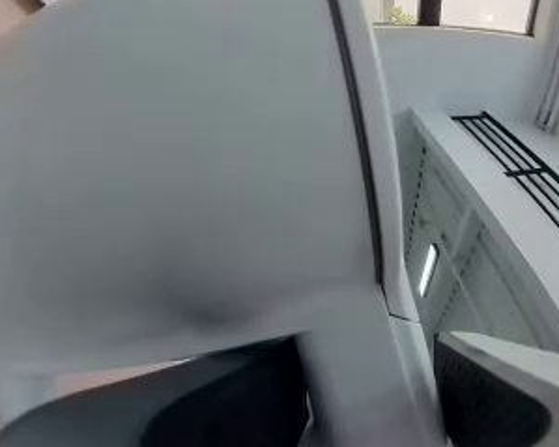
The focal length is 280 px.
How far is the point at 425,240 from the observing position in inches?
154.78

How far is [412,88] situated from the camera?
3393 mm

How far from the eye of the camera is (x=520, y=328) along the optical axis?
201.3 cm

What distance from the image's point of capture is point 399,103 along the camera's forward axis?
11.745 ft

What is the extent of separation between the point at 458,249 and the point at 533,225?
1135 millimetres

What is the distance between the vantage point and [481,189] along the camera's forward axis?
2324 mm

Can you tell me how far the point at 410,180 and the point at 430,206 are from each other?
29.79 inches

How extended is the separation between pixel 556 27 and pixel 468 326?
15.527ft

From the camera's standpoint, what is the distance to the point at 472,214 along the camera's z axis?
2.53 metres

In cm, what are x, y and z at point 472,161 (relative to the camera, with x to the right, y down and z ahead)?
(214.8, -70.3, 263.8)

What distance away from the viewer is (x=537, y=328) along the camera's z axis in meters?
1.75

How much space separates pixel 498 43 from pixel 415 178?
253.6cm

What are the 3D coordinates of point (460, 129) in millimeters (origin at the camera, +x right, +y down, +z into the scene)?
(2375, -1276, 3114)

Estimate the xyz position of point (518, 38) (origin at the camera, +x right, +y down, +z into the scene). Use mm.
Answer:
(3201, -2692, 2525)

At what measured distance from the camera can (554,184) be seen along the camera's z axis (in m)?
2.24

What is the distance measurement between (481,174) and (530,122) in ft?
7.78

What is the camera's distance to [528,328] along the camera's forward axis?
74.54 inches

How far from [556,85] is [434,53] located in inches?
86.37
